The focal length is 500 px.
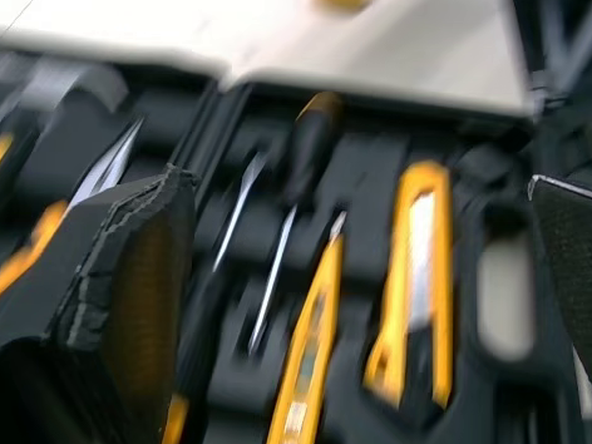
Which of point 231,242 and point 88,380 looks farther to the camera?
point 231,242

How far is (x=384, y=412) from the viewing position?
0.589 feet

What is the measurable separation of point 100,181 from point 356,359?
0.14 meters

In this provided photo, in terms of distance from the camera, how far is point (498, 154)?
0.24 m

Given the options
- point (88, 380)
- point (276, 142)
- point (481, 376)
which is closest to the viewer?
point (88, 380)

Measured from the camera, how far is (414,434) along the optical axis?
0.17 meters

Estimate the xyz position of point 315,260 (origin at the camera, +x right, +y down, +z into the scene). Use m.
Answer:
(0.009, 0.017, 0.215)

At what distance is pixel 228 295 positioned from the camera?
20.8cm

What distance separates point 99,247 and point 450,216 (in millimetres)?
185

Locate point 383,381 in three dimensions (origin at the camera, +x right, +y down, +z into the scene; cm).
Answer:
(3.3, 6.1, 18.6)

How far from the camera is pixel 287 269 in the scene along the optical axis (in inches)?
8.40

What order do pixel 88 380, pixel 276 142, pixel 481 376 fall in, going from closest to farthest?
1. pixel 88 380
2. pixel 481 376
3. pixel 276 142

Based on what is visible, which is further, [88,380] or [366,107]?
[366,107]

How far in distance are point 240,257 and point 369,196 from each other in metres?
0.07

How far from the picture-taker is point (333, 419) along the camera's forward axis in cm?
17.9

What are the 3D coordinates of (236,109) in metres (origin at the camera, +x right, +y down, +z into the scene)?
(-0.031, -0.058, 0.259)

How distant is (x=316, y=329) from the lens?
197mm

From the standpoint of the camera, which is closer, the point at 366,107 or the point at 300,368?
the point at 300,368

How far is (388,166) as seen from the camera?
241 millimetres

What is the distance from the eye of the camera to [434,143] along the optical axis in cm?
25.0

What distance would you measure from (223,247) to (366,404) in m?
0.09

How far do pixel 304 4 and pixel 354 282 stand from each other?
0.22 m

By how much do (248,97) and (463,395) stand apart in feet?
0.59
